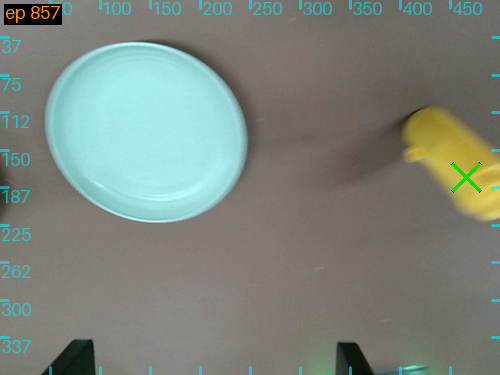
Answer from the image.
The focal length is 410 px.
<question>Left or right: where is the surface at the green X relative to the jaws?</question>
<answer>right</answer>
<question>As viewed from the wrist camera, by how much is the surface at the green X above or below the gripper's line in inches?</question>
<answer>up 2.3 inches</answer>
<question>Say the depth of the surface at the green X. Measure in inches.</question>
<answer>approximately 13.1 inches</answer>
